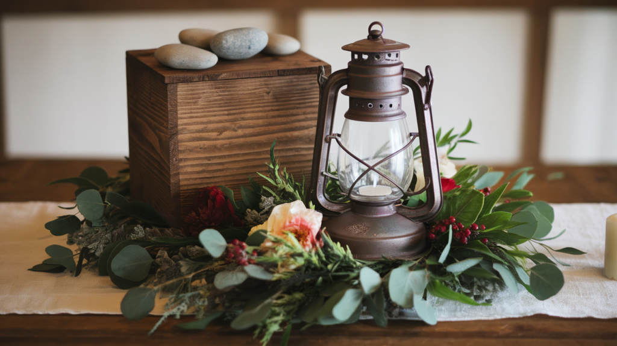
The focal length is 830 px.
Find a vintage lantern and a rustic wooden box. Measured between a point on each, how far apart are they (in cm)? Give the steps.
Vintage lantern: at (376, 153), depth ≈ 87.6 cm
Rustic wooden box: at (217, 125), depth ≈ 96.4 cm
Offset in the image plane ≈ 18.0 cm
Depth offset = 96.4 - 87.6 = 8.8 cm
Straight-line distance = sqrt(offset in the image plane^2 + depth offset^2) = sqrt(18.0^2 + 8.8^2) = 20.0 cm
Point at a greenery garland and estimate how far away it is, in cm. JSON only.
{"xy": [314, 262], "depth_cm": 81.6}
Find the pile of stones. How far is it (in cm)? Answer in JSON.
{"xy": [222, 47], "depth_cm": 99.6}
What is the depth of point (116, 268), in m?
0.870
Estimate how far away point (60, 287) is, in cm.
89.7
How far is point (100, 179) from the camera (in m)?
1.133
